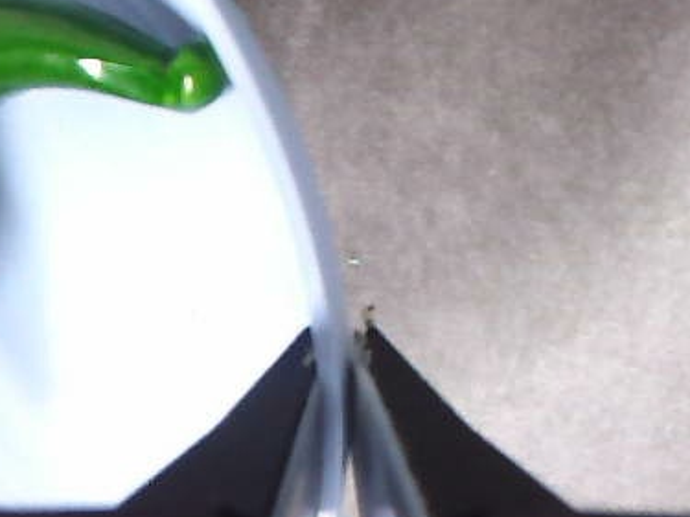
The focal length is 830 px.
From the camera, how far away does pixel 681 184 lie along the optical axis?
19.5 centimetres

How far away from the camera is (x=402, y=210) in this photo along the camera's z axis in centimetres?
22.9

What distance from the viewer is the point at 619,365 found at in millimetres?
212

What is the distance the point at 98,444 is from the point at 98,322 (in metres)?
0.029

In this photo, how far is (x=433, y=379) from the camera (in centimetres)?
23.7

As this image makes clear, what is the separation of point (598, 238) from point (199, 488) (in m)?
0.147

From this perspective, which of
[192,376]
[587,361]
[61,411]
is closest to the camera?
[192,376]

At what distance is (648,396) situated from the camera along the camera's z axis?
0.692ft

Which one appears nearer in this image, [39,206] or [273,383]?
[273,383]

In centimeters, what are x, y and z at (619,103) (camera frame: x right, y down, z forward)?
(6.5, -3.7, 19.7)

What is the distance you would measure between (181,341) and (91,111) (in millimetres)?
49

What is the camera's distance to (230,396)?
0.163 metres

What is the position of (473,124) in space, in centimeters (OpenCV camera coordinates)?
(3.4, -3.5, 21.4)

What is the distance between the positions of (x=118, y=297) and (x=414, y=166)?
89mm

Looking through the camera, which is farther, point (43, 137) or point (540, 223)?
point (540, 223)

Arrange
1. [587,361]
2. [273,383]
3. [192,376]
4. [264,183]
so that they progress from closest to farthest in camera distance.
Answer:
[273,383], [264,183], [192,376], [587,361]

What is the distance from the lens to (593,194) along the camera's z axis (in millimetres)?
205

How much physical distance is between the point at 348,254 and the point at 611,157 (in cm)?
7.9

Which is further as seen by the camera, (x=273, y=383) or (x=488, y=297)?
(x=488, y=297)

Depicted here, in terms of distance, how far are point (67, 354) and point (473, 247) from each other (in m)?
0.105

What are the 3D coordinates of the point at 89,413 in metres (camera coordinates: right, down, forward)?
(-0.057, 0.034, 0.188)

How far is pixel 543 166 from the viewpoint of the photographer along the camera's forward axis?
20.8 cm

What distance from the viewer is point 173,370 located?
0.562 ft
